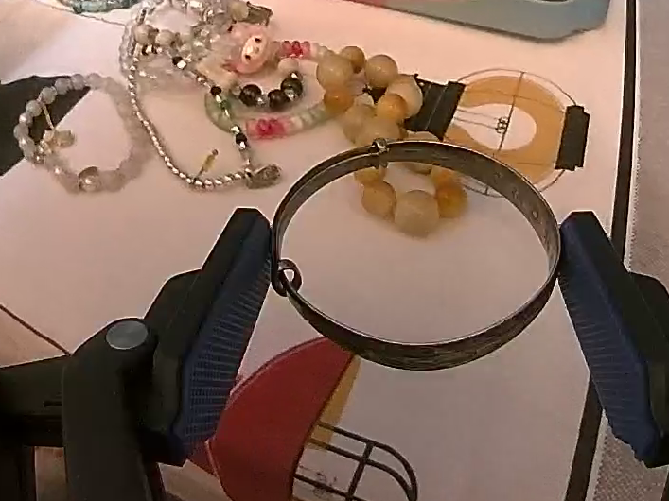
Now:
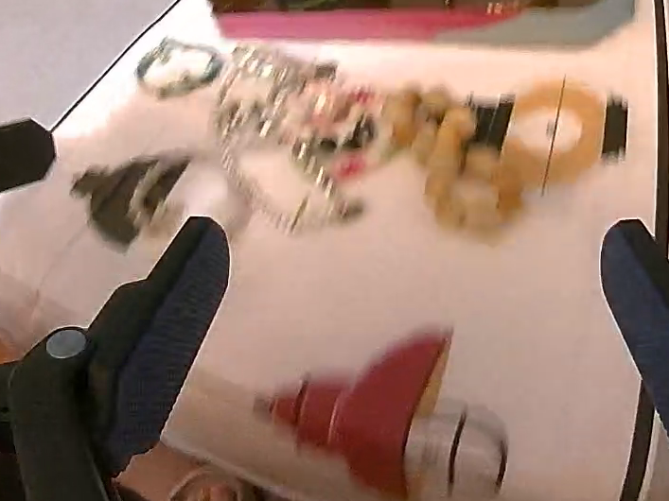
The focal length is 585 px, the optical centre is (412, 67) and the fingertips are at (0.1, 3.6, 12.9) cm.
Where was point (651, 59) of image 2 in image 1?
[618, 70]
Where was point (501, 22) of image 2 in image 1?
out of view
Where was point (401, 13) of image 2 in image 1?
out of view
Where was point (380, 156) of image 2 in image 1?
[307, 120]
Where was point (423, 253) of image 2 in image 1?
[342, 242]
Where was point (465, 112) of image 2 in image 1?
[408, 88]
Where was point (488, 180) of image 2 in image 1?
[425, 170]
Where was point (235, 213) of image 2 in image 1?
[130, 154]
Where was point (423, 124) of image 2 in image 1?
[360, 93]
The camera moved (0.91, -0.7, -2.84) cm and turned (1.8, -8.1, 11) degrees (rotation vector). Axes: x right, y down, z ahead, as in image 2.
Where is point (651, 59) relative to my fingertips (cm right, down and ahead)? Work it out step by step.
In image 1: (618, 70)
Lens distortion: too large to triangulate
Depth by eye ≈ 24.7 cm
Right of the camera ≈ 10.7 cm
Down from the camera ≈ -0.4 cm
From the fingertips = (right, down, depth) − fingertips = (10.7, -0.4, 24.7) − (0.1, 3.6, 12.9) = (10.6, -4.0, 11.8) cm
Would the fingertips close on that exact spot? no
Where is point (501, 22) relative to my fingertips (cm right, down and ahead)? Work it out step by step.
In image 1: out of view, so can't triangulate
Depth by eye ≈ 26.5 cm
Right of the camera = (x − centre x) × depth ÷ focal length = (501 − 412) × 26.5 ÷ 585 = 4.0 cm
Down from the camera = (y − centre y) × depth ÷ focal length = (22 − 67) × 26.5 ÷ 585 = -2.0 cm
From the fingertips = (right, down, depth) − fingertips = (4.0, -2.0, 26.5) − (0.1, 3.6, 12.9) = (3.9, -5.6, 13.6) cm
Would the fingertips close on that exact spot? no
